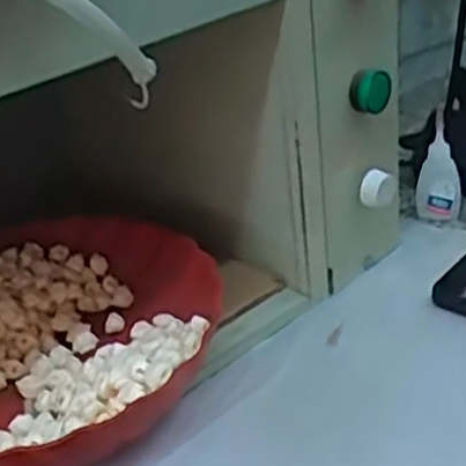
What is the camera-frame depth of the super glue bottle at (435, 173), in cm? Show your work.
Edge pixels: (438, 110), (437, 222)
Physical size parallel to the image plane ≈ 9.0 cm
Apparent size = √((438 - 437)² + (222 - 110)²) = 112 px
Focal length ≈ 830 px
Distance from the camera = focal length × physical size / apparent size = 830 × 9.0 / 112 = 66.7 cm
